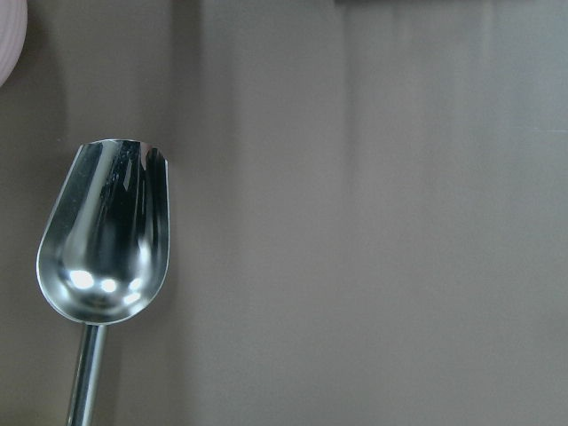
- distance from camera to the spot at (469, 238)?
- It's about 38.1 cm away.
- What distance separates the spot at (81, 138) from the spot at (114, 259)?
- ~10.8 cm
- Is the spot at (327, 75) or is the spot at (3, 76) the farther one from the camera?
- The spot at (327, 75) lies farther out.
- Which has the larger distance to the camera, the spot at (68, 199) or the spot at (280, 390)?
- The spot at (280, 390) is farther.
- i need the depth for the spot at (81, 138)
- The spot at (81, 138) sits about 34.5 cm away.
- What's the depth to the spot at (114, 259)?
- Roughly 32.1 cm.
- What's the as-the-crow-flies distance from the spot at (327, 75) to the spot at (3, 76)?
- Roughly 25.0 cm in a straight line.
